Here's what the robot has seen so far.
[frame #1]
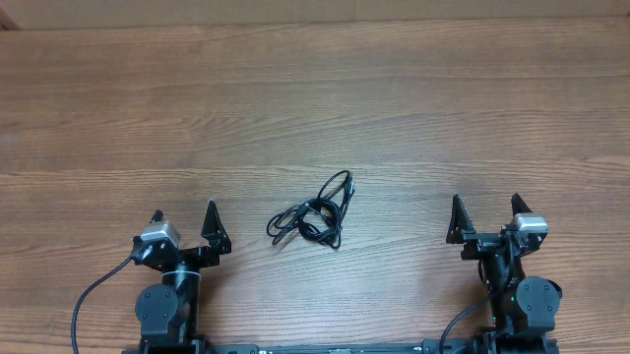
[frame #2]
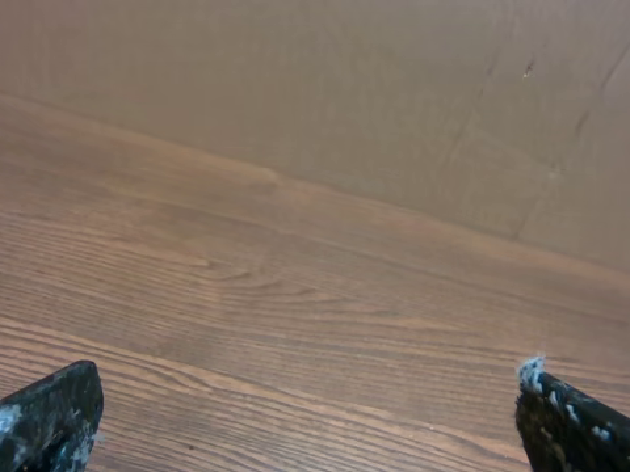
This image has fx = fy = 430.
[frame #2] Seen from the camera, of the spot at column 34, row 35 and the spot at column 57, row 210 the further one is the spot at column 34, row 35.
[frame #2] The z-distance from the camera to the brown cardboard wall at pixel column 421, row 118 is 0.573 meters.
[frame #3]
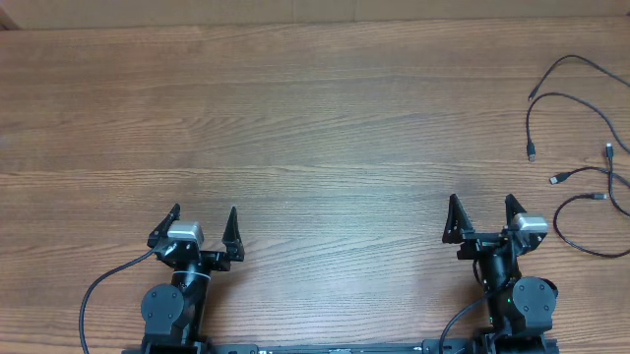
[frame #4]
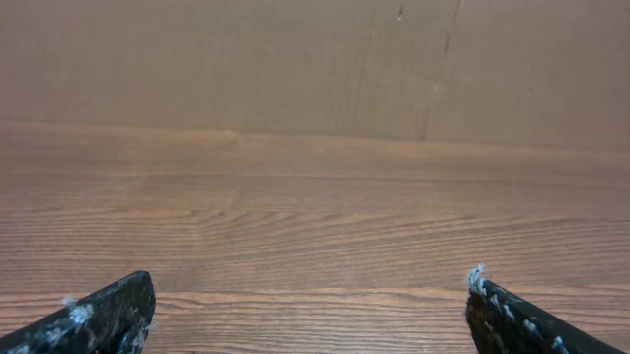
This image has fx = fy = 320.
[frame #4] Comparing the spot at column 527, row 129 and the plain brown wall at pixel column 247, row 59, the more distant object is the spot at column 527, row 129.
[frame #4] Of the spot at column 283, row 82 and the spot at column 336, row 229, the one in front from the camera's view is the spot at column 336, row 229.
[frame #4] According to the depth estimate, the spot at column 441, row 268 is 0.343 meters from the camera.
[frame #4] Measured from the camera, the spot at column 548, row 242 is 0.397 meters away.
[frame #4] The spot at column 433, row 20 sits 0.547 meters from the camera.
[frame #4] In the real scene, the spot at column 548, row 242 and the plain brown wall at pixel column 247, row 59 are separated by 0.523 meters, point to point.
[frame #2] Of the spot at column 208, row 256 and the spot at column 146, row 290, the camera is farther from the spot at column 208, row 256.
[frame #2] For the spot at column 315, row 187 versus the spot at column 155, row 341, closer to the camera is the spot at column 155, row 341.
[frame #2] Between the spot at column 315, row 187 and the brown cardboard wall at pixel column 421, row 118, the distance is 0.172 meters.
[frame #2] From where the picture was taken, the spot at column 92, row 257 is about 0.363 meters away.
